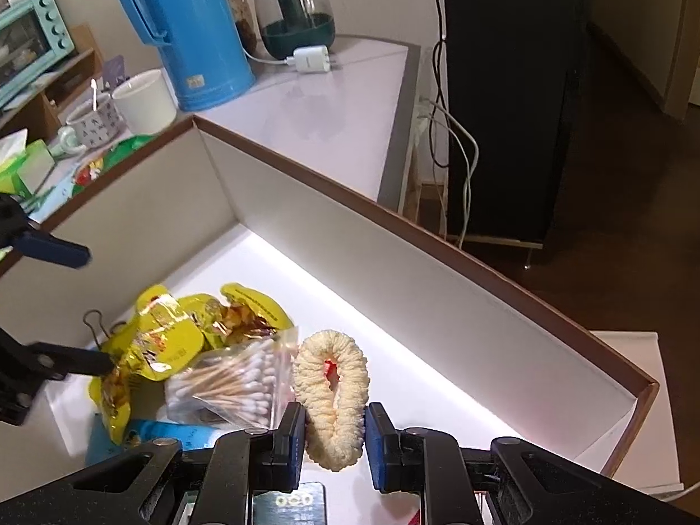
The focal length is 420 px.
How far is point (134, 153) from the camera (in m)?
0.273
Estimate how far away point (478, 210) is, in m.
1.054
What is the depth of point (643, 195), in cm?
131.0
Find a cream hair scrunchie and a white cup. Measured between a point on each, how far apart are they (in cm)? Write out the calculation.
Cream hair scrunchie: at (334, 429), depth ≈ 13.7 cm
White cup: at (144, 103), depth ≈ 50.0 cm
Offset in the image plane ≈ 43.5 cm
Depth offset = 50.0 - 13.7 = 36.3 cm
Distance = √(offset in the image plane² + depth offset²) = √(43.5² + 36.3²) = 56.7 cm
